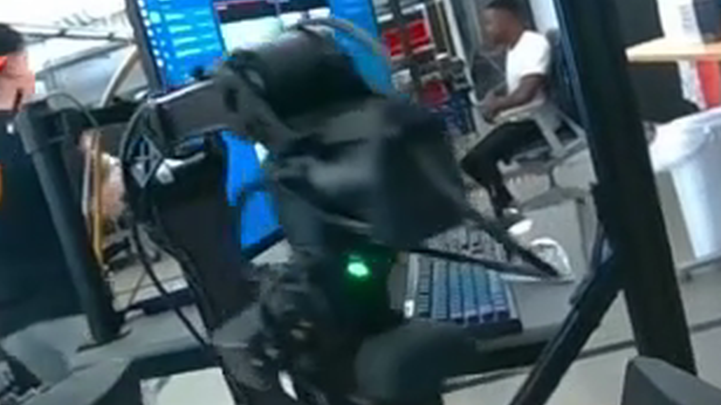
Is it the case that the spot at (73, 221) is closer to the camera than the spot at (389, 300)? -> No.
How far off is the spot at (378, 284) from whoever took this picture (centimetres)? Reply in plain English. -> Depth: 44.2 centimeters.
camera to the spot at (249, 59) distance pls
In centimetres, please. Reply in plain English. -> Depth: 43.4 centimeters.
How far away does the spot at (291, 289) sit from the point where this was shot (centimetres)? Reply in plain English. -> Its depth is about 43.4 centimeters.
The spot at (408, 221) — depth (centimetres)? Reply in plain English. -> That's 38.7 centimeters.
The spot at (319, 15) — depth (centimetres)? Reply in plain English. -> Somewhere near 132.2 centimeters.
